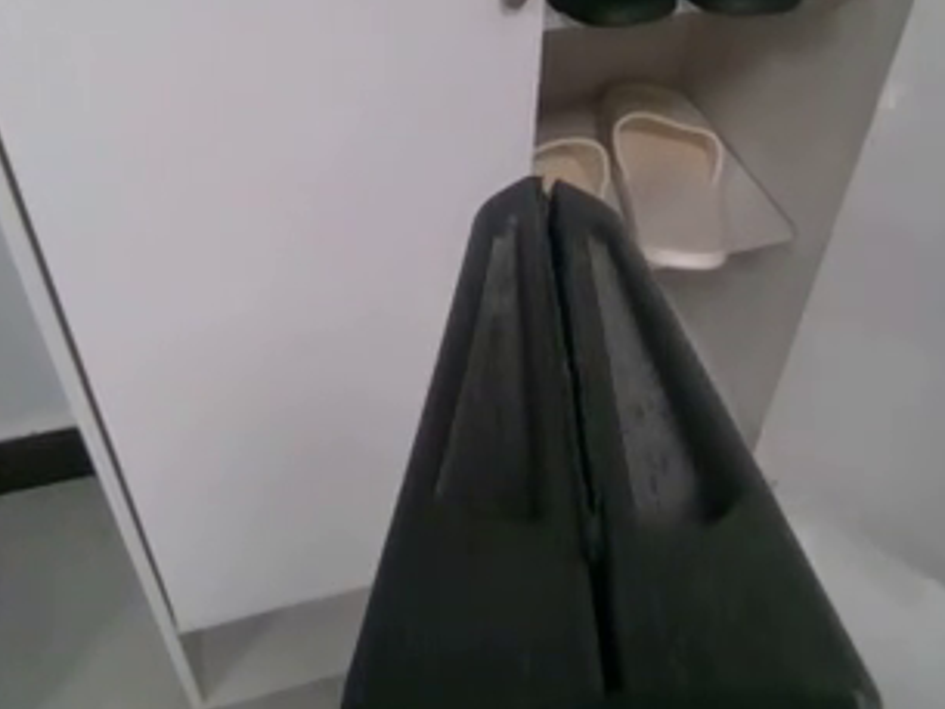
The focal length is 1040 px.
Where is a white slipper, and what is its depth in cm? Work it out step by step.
Pixel: (664, 140)
Edges: (621, 187), (724, 163)
Size in pixels = √((724 − 621)² + (187 − 163)²) = 106 px
Real size ≈ 8.2 cm
Depth = focal length × real size ÷ size in pixels = 1040 × 8.2 ÷ 106 = 80.5 cm
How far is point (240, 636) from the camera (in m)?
0.855
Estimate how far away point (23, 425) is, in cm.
95.1
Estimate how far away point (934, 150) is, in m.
0.600
